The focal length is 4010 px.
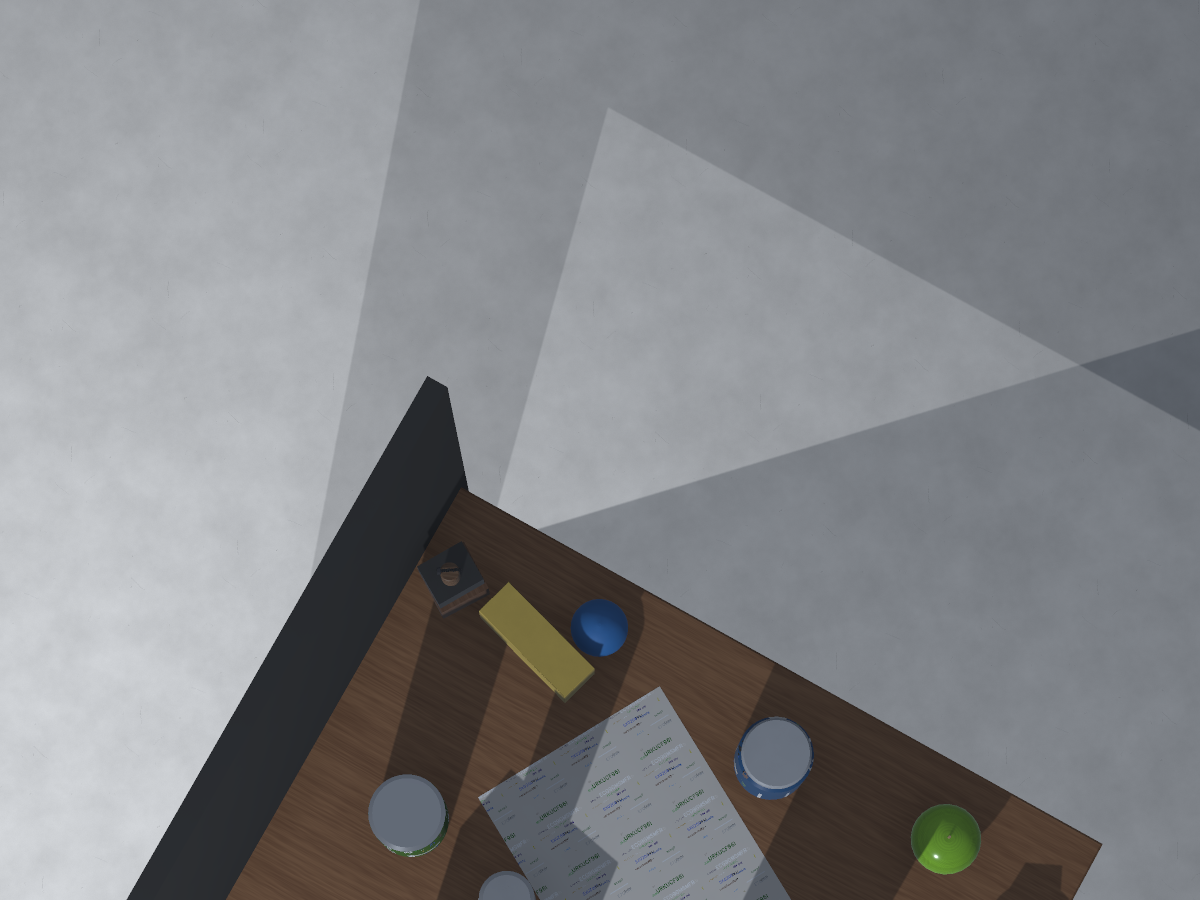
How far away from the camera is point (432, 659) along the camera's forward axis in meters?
3.967

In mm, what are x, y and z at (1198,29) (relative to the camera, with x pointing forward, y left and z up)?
(4737, -707, 497)

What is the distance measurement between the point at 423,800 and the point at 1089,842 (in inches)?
26.01

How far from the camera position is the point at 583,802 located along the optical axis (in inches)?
155.35

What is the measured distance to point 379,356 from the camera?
467.5 centimetres

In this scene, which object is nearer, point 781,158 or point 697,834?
point 697,834

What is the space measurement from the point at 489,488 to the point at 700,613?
284mm

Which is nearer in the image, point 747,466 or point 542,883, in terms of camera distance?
point 542,883

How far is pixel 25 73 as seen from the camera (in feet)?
15.498

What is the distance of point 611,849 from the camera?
12.923 feet

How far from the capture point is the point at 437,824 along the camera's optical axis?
150.89 inches

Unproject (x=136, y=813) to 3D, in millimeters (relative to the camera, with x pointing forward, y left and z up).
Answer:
(4594, 531, -417)

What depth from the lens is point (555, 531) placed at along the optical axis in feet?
15.239

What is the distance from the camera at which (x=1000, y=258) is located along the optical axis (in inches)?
184.84

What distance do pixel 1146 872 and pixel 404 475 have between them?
1.433 meters

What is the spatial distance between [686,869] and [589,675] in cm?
21.4
